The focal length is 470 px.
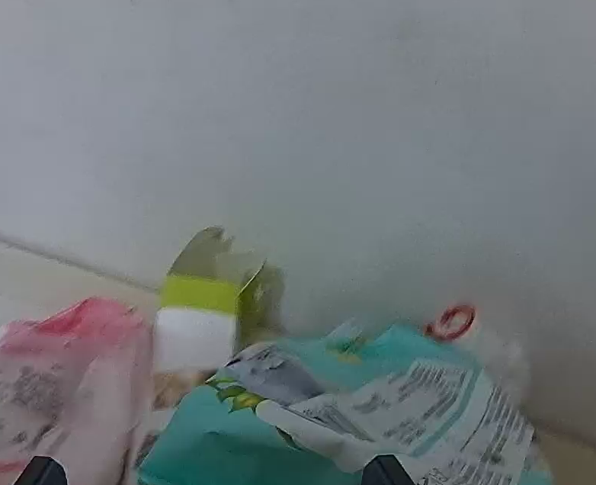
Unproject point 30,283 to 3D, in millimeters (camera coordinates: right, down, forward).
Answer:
(-221, 27, 346)

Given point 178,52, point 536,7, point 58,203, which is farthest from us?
point 58,203

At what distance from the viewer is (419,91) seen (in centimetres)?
22.8

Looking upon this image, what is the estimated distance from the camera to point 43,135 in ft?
0.982

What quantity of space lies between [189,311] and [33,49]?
0.671 ft

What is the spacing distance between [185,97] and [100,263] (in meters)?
0.170

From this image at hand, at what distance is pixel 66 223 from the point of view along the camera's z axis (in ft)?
1.128

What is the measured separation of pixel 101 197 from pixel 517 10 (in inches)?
11.43

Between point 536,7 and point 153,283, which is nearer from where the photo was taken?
point 536,7

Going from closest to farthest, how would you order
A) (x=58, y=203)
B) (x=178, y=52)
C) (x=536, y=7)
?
(x=536, y=7), (x=178, y=52), (x=58, y=203)

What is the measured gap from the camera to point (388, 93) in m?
0.233

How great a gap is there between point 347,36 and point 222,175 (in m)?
0.117

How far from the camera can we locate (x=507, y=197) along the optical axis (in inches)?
9.60

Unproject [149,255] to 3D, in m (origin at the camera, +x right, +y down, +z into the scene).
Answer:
(-0.110, 0.008, 0.341)

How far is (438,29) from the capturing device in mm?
206

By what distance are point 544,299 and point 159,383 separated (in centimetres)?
23.7

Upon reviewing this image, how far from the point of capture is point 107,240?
0.344 meters

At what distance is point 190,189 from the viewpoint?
0.300 metres

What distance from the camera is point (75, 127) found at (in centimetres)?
29.0

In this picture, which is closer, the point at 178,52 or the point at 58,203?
the point at 178,52

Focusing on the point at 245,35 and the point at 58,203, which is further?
the point at 58,203

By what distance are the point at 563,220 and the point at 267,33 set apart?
0.612 ft

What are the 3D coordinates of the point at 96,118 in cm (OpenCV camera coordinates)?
(-12.7, -8.6, 28.3)
